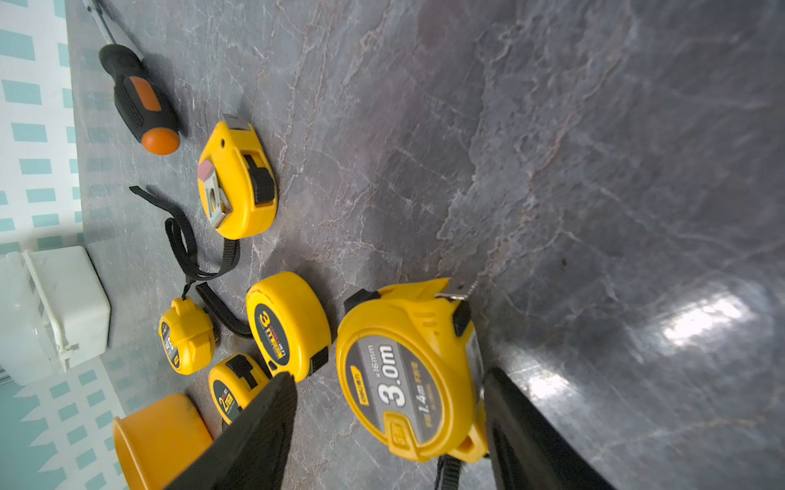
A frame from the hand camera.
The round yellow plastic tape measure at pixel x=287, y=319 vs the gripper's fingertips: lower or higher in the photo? higher
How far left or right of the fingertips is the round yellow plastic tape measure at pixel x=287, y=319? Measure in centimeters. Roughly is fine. 5 cm to the left
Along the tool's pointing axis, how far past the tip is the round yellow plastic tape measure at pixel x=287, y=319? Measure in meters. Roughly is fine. 0.04 m
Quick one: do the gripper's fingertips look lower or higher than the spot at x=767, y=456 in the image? higher
